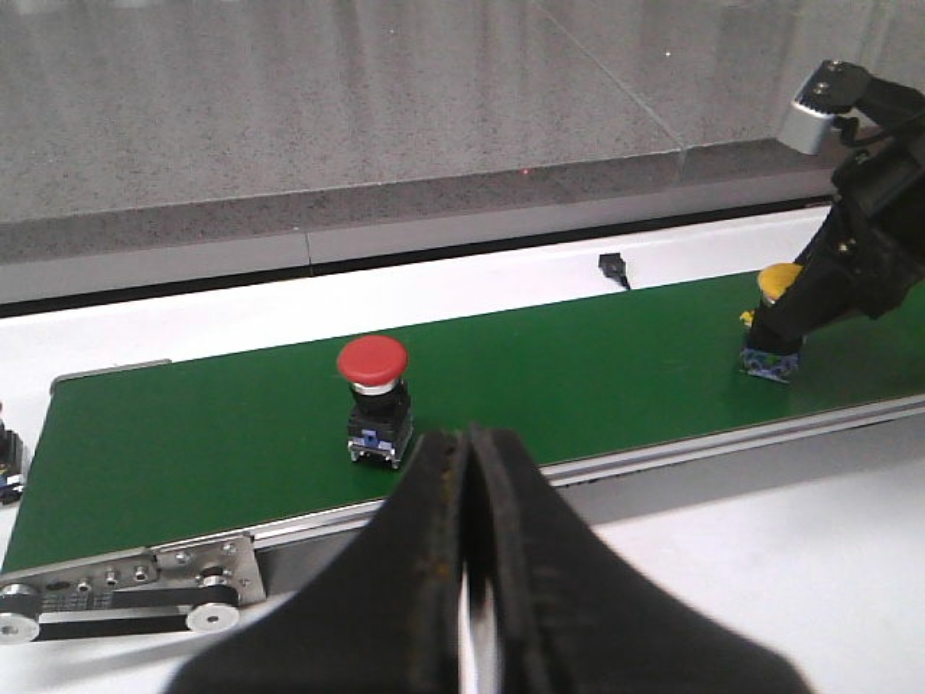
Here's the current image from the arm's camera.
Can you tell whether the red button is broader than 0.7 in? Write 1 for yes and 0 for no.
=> 1
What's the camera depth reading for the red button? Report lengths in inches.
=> 15
